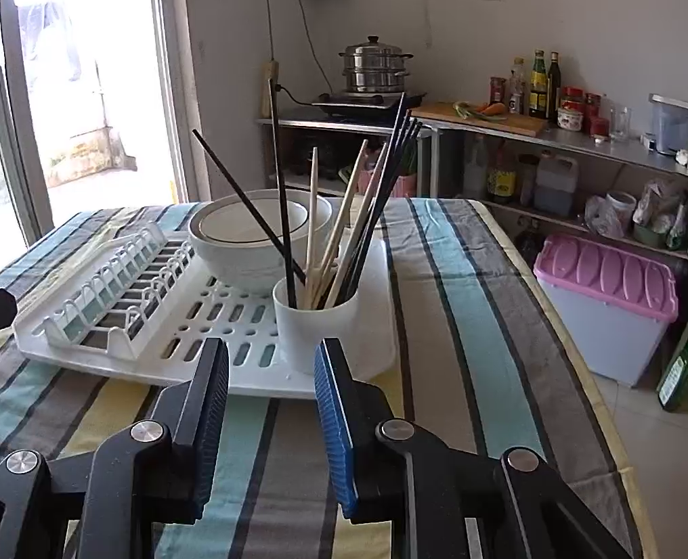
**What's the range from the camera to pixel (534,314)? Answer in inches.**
16.1 in

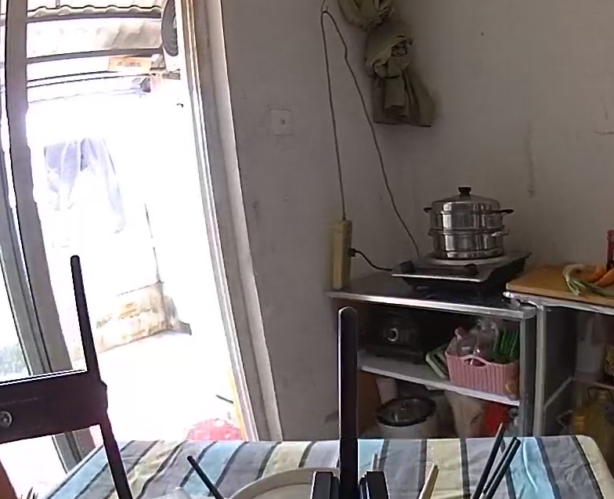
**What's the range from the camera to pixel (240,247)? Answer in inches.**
60.3 in

